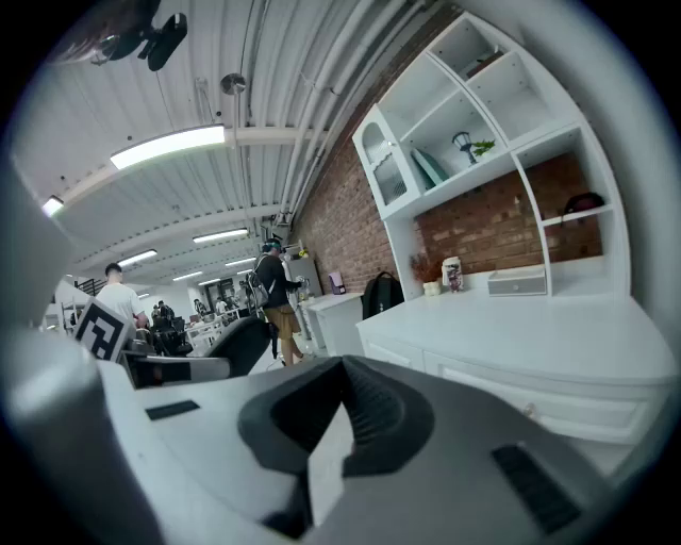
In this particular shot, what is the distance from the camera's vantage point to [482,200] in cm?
63.3

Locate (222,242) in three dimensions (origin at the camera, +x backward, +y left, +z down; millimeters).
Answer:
(-3813, 3271, -873)

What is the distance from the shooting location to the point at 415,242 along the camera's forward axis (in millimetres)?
983

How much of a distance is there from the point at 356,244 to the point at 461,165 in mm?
1236

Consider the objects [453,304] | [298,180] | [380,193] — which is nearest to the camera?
[453,304]

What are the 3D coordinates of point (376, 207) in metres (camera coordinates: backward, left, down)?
(-1.350, -0.310, -0.594)

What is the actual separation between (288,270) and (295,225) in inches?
60.47

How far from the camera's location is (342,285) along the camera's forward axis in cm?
226.8

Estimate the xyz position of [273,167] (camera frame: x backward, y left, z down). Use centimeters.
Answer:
(-211.8, 104.3, -164.5)

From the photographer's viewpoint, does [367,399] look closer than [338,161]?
Yes

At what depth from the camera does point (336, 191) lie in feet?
6.017

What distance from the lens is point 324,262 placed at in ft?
8.894

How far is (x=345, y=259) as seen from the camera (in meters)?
2.063

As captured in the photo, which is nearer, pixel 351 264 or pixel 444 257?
pixel 444 257

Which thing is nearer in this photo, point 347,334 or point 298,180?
point 347,334

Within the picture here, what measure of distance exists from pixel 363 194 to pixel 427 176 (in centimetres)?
84.4

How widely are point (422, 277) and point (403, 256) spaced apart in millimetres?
170

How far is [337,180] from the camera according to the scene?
5.748 ft

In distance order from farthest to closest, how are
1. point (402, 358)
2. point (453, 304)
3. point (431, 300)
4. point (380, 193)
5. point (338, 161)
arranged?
point (338, 161) > point (380, 193) > point (431, 300) > point (453, 304) > point (402, 358)

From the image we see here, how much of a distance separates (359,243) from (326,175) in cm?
109.7

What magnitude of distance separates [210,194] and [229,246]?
2147 millimetres

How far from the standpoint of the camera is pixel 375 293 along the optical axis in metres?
1.153

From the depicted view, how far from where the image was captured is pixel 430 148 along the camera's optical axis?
691 mm
